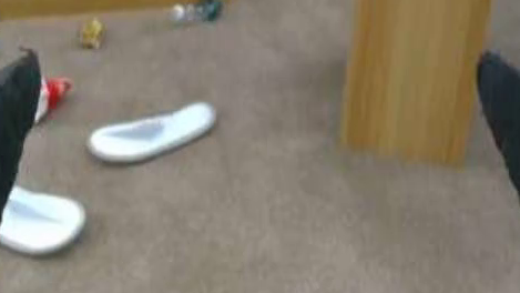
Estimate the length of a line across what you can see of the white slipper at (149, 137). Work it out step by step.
Real size ≈ 25.0 cm
Edge pixels: (91, 153), (214, 120)
Size in the image = sqrt((214 - 91)^2 + (153 - 120)^2) = 127 px
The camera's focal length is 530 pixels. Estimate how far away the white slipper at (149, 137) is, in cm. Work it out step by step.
Depth = focal length * real size / size in the image = 530 * 25.0 / 127 = 104.3 cm
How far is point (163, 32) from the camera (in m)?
1.45
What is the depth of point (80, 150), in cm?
104.7
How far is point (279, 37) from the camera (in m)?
1.44
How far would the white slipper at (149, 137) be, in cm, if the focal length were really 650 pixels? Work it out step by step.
Depth = focal length * real size / size in the image = 650 * 25.0 / 127 = 128.0 cm
